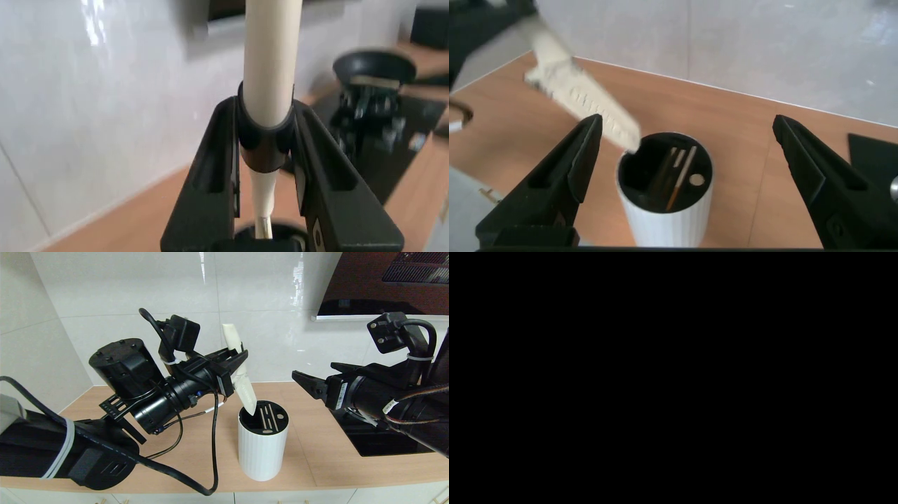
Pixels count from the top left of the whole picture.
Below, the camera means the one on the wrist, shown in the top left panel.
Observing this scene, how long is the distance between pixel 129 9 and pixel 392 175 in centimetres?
74.4

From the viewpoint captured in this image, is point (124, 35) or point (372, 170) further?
point (372, 170)

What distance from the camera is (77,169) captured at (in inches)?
24.46

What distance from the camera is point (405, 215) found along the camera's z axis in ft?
1.94

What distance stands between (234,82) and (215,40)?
0.517 feet

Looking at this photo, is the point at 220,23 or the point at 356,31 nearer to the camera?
the point at 220,23

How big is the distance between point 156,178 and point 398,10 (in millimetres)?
1496

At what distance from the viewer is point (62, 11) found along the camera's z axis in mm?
508

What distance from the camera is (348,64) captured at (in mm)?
1030

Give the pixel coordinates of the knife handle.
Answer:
(271, 50)

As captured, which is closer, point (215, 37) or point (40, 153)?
point (40, 153)

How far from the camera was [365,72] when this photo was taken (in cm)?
103.1

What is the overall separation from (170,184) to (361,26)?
1.10 meters

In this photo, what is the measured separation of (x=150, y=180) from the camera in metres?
0.77

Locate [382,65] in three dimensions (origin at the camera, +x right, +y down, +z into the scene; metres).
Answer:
(0.592, -0.228, 0.997)

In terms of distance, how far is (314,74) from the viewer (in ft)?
3.66

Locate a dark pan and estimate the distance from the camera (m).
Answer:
(373, 68), 1.017 m

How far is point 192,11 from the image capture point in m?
0.70

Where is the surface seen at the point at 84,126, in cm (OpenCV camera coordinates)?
(-29.4, 0.0, 60.0)
